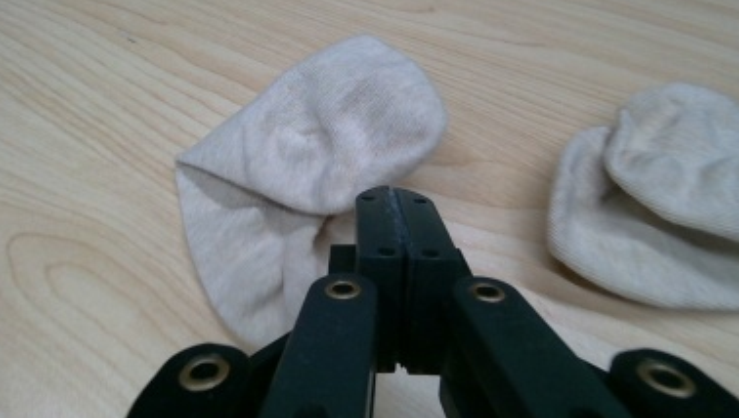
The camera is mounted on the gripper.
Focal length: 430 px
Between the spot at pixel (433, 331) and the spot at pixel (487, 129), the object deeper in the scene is the spot at pixel (487, 129).
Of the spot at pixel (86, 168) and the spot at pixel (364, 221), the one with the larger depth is the spot at pixel (86, 168).
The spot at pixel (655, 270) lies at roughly 15.0 centimetres from the camera.
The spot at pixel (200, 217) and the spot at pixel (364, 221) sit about 9.0 centimetres from each other.
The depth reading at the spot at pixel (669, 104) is 16.6 centimetres.
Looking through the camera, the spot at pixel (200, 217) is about 15.5 centimetres away.
